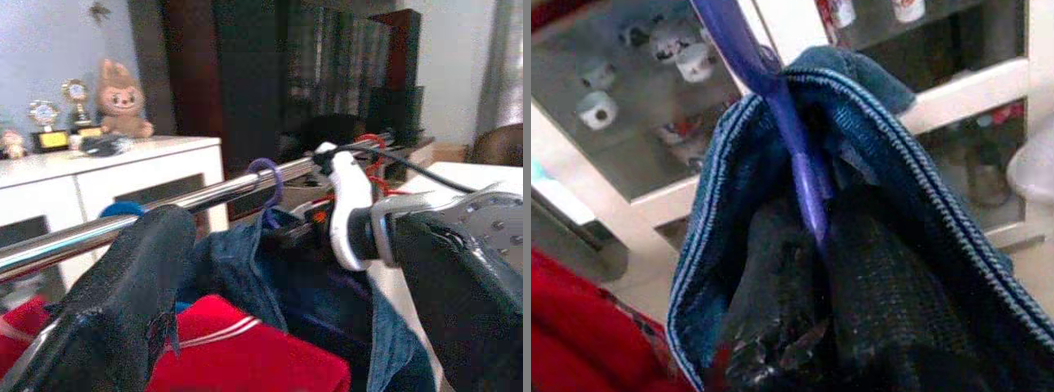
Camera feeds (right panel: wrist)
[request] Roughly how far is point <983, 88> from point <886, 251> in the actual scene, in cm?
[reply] About 73.0 centimeters.
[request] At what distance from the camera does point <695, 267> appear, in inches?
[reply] About 3.7 inches.
